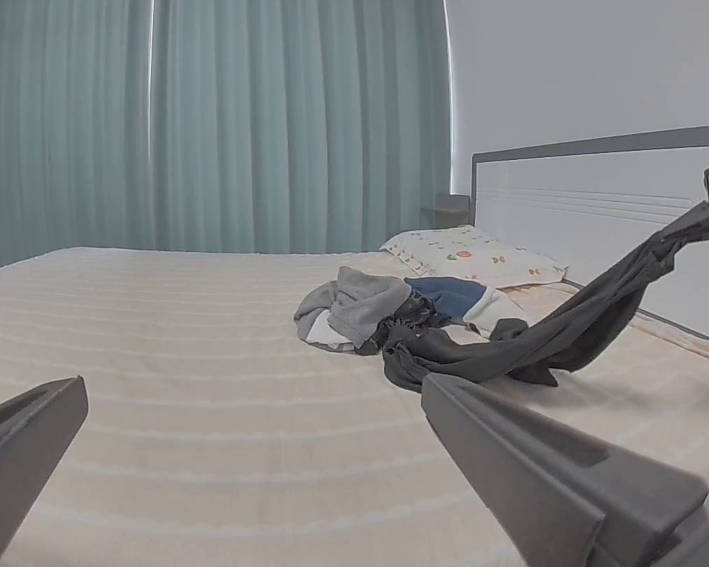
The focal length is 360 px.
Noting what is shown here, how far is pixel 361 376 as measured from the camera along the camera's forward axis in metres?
0.65

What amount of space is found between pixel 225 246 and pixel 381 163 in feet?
3.21

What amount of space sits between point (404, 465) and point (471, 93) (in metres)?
1.74

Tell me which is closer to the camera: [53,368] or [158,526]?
[158,526]

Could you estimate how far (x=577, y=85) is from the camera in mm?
987

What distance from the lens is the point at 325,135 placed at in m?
1.83

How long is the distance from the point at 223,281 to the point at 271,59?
4.229 ft

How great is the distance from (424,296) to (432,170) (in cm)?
138.8

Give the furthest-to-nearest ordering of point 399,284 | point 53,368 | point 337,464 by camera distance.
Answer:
point 399,284 > point 53,368 > point 337,464

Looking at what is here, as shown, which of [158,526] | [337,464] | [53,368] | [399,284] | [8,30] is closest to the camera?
[158,526]

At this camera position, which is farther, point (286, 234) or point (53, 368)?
point (286, 234)

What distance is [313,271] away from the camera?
1.35 meters

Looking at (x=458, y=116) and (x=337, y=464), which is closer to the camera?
(x=337, y=464)

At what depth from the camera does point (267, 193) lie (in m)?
1.86

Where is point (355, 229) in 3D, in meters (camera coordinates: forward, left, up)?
(2.005, -0.008, 0.294)

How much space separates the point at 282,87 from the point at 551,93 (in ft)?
4.23

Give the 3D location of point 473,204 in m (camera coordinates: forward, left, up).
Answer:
(1.729, -0.580, 0.354)

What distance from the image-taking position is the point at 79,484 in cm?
31.2

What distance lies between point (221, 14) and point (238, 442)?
2053mm

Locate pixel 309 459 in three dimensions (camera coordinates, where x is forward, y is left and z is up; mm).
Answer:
(442, 47, -221)

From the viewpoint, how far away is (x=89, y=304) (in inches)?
31.45

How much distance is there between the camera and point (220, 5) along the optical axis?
1506mm

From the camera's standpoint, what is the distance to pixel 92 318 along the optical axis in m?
0.72
